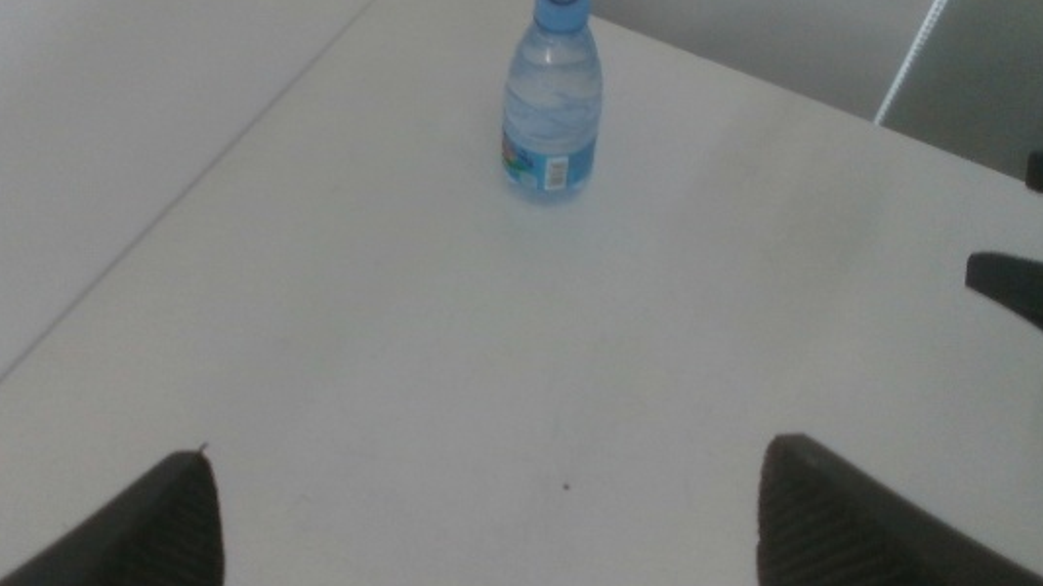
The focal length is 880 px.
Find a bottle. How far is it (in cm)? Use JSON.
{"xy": [551, 96], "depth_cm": 53.5}
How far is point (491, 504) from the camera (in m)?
0.519
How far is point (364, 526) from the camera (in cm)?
51.9
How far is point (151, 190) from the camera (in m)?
0.624
